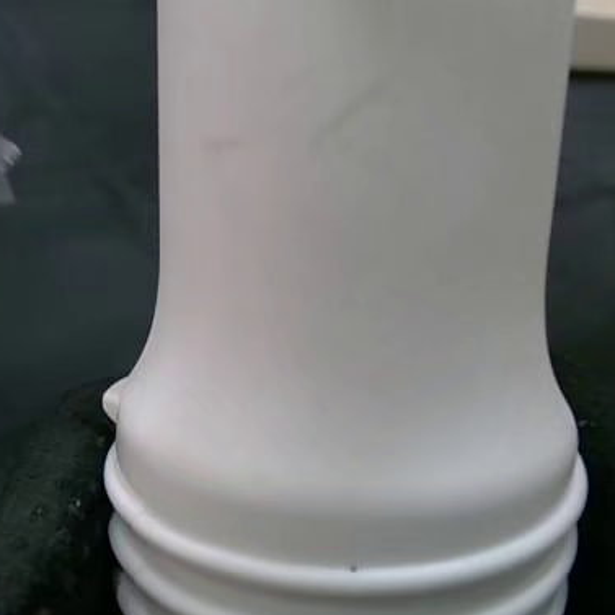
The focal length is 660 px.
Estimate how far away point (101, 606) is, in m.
0.064
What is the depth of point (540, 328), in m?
0.062
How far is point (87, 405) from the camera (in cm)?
7.5
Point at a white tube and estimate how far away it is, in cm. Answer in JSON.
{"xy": [346, 475], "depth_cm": 5.5}
